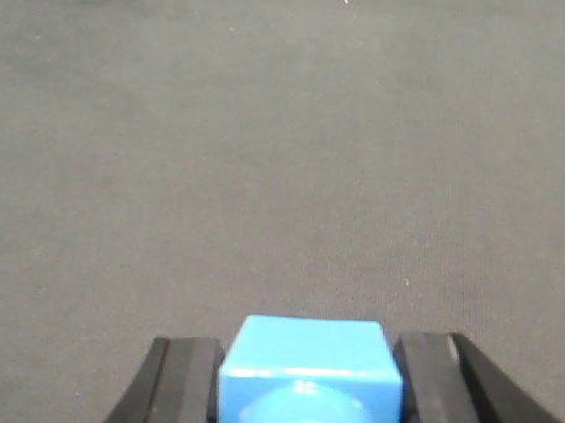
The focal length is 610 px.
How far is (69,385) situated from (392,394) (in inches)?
16.54

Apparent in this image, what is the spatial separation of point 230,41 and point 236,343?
0.75 metres

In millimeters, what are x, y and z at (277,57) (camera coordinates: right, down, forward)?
(-6, -198, 783)

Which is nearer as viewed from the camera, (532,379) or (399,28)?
(532,379)

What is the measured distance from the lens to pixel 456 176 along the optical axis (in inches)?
24.42

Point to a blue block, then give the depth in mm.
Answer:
(307, 369), 100 mm

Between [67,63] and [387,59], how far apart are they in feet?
1.32

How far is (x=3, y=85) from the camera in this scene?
0.75 meters

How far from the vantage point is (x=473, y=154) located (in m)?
0.64

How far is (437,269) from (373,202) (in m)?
0.10

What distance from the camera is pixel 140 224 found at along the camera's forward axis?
58.2cm

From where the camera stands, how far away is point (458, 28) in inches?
32.38

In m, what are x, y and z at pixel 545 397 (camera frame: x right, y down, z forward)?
(0.197, 0.140, 0.451)

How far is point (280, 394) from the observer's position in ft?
0.32

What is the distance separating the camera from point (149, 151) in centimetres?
65.6

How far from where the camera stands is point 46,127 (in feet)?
2.26

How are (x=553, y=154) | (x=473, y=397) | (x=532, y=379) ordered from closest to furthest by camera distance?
(x=473, y=397)
(x=532, y=379)
(x=553, y=154)

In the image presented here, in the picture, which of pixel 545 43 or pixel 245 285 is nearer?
pixel 245 285
